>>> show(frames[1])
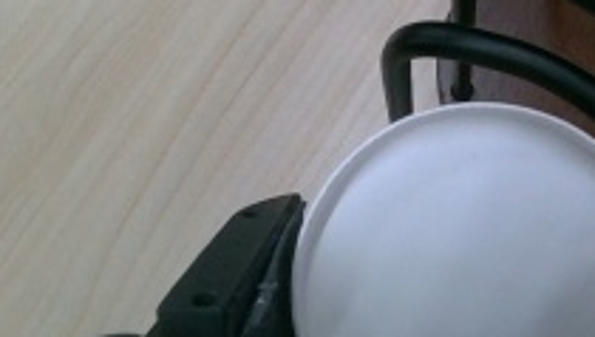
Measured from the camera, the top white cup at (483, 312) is 8 centimetres away.
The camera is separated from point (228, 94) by 25 centimetres.
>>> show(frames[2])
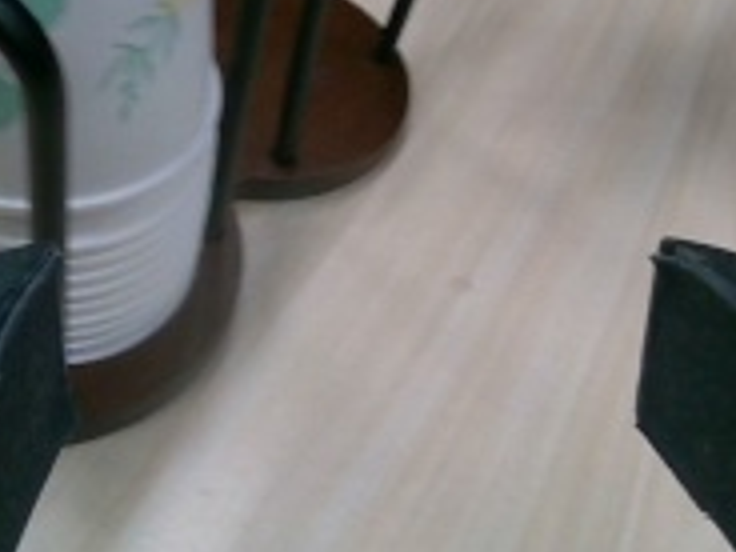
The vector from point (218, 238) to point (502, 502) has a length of 10 centimetres.
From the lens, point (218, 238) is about 23 centimetres away.
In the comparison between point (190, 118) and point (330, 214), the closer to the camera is point (190, 118).
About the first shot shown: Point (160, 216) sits 25 centimetres from the camera.
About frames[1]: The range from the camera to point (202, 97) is 25 centimetres.
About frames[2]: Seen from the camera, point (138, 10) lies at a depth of 14 centimetres.
